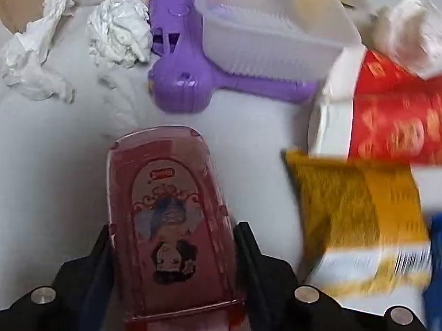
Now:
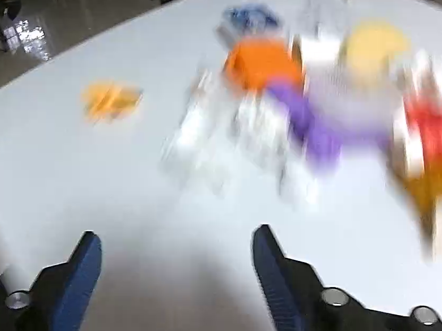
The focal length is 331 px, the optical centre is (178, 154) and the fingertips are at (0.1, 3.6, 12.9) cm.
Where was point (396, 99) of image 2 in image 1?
[348, 37]
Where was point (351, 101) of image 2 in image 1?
[268, 18]
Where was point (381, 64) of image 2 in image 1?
out of view
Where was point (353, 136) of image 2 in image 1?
[249, 74]
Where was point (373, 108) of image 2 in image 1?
[297, 35]
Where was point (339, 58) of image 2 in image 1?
out of view
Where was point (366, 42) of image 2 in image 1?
out of view
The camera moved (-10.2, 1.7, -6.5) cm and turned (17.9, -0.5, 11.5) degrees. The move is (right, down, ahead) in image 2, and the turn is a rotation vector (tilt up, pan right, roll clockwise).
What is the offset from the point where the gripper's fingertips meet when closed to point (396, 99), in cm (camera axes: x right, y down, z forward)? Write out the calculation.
Match in image 1: (348, 37)
Lens distortion: too large to triangulate
Depth ≈ 24.0 cm
Right of the camera ≈ 19.1 cm
Down from the camera ≈ -4.8 cm
From the fingertips = (right, down, depth) - fingertips = (19.1, -4.8, 24.0) - (0.1, 3.6, 12.9) = (19.0, -8.4, 11.1) cm
Would the fingertips close on that exact spot? no
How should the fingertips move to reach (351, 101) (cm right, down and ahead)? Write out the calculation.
Match in image 1: (268, 18)
Lens distortion: too large to triangulate
Depth ≈ 24.5 cm
Right of the camera ≈ 14.4 cm
Down from the camera ≈ -4.4 cm
From the fingertips = (right, down, depth) - fingertips = (14.4, -4.4, 24.5) - (0.1, 3.6, 12.9) = (14.3, -8.0, 11.6) cm
Would the fingertips close on that exact spot? no
